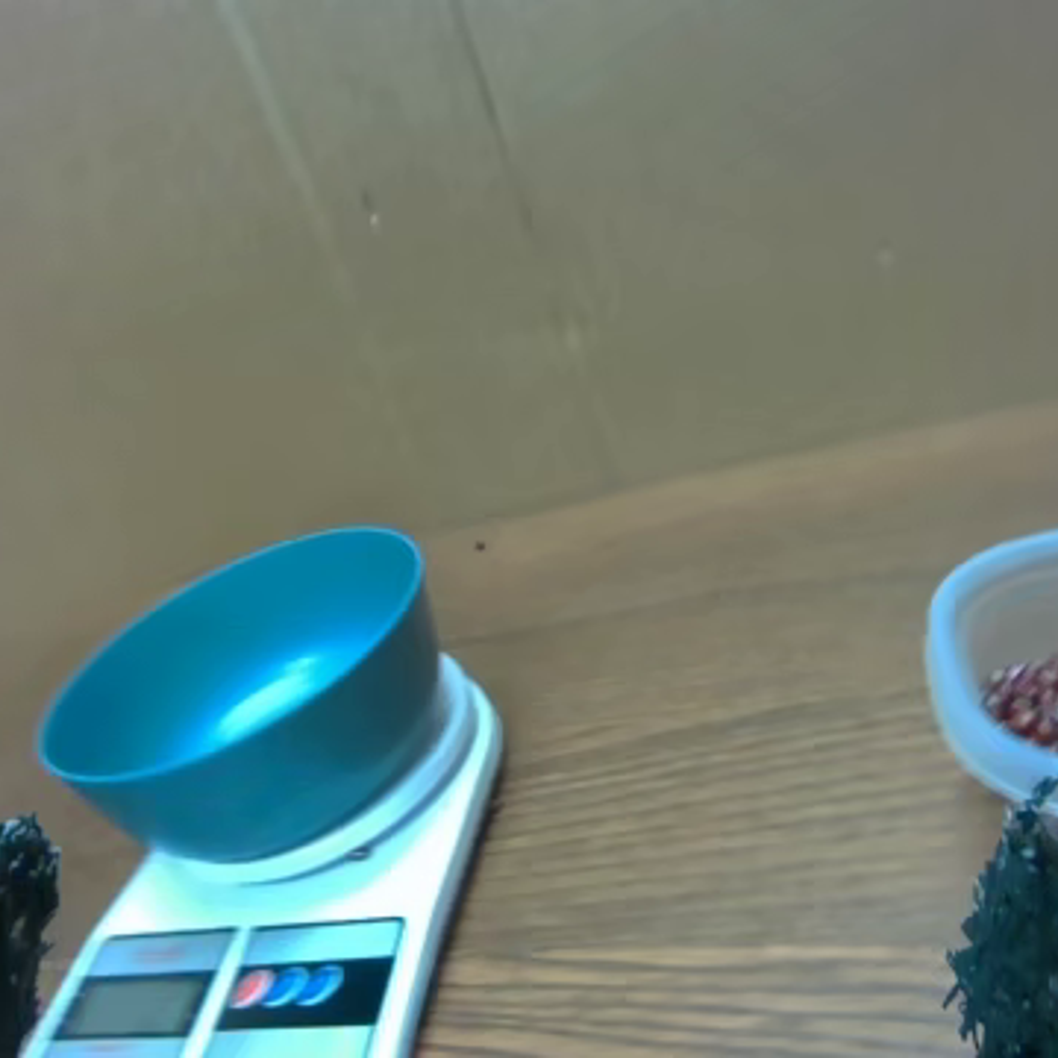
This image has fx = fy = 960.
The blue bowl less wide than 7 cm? No
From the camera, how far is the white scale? The range from the camera to the white scale is 34.2 cm.
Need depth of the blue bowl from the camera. Judging by eye, the blue bowl is 46.2 cm from the camera.
